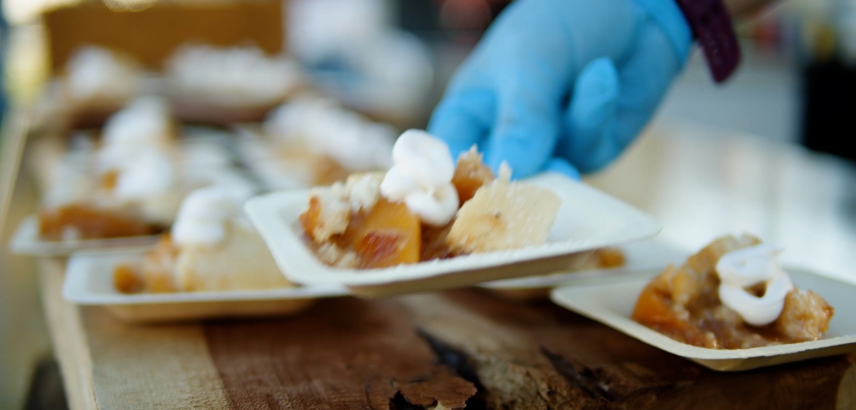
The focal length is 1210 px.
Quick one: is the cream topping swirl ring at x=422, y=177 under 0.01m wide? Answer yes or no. No
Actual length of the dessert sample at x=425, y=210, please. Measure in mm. Roughly 95mm
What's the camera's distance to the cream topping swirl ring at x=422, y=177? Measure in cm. Roughly 44.4cm
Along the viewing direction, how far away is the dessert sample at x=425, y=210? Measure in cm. Roughly 44.2cm
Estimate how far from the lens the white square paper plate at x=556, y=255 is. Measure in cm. Roughly 41.9cm
